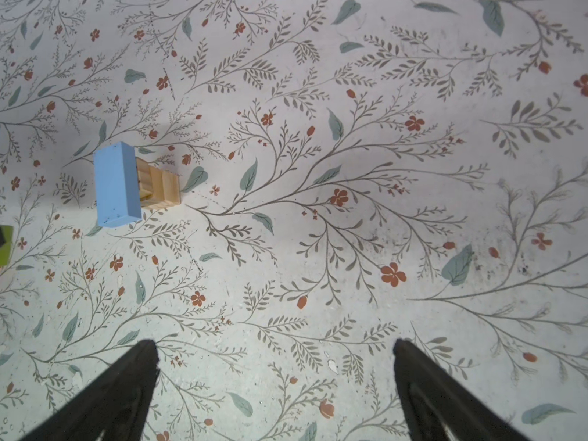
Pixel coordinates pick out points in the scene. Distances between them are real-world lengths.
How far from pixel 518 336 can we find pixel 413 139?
0.527 ft

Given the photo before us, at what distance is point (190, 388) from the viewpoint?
8.89 inches

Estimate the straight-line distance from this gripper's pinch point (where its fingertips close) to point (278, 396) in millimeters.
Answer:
151

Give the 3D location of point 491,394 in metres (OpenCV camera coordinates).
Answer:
(0.142, 0.118, 0.193)

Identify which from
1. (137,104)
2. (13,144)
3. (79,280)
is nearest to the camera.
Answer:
(79,280)

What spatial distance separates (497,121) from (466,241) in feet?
0.323

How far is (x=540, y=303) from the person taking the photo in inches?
7.73

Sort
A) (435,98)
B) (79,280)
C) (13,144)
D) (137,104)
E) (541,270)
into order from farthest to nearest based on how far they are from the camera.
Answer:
(13,144)
(137,104)
(79,280)
(435,98)
(541,270)

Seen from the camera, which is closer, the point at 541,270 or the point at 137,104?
the point at 541,270

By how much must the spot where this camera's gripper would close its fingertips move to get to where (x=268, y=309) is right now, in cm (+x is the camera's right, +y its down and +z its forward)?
(-1.6, 2.8, 13.0)

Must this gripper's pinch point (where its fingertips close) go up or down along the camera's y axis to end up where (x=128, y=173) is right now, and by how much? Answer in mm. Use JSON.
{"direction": "up", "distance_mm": 84}

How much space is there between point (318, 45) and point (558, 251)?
0.860 feet

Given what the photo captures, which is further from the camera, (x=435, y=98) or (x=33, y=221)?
(x=33, y=221)

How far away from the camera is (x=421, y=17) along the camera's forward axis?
0.790ft

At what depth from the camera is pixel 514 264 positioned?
0.202 meters

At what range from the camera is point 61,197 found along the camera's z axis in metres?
0.280

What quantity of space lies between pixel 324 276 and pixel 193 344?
138mm

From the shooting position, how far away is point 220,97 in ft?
0.865

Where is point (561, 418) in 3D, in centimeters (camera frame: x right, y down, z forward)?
(18.2, 12.7, 18.6)

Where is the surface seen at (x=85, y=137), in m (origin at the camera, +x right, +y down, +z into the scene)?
(-0.262, -0.097, 0.287)

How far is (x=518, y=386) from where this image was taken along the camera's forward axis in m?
0.191

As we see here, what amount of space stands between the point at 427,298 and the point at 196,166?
0.244 meters

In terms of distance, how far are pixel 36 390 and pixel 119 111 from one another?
307 millimetres

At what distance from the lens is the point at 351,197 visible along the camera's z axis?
228 millimetres

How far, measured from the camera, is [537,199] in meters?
0.206

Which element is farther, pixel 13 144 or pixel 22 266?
pixel 13 144

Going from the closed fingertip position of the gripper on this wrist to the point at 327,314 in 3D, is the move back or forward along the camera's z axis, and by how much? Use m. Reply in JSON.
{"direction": "forward", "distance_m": 0.122}
